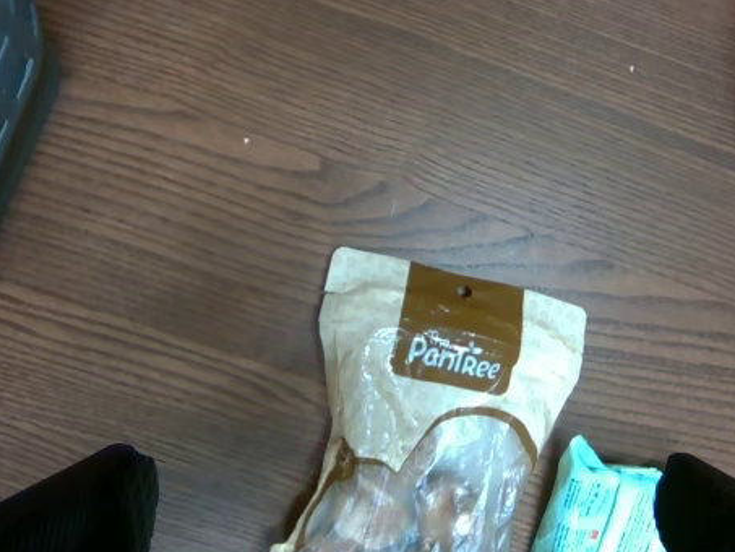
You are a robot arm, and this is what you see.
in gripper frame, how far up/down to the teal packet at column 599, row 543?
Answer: It's 7 inches down in the gripper's frame.
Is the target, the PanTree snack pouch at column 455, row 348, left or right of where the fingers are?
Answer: Right.
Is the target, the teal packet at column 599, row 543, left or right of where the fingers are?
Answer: Right.
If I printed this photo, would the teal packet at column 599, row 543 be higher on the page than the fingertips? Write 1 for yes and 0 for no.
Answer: 0.
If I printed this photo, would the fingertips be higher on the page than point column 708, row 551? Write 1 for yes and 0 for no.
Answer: 1.
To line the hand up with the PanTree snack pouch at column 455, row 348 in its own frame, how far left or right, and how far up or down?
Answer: Right: 1 inch and down: 3 inches.
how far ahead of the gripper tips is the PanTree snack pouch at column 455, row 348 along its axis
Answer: Approx. 7 inches.
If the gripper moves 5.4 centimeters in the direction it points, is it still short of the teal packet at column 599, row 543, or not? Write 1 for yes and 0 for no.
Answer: 1
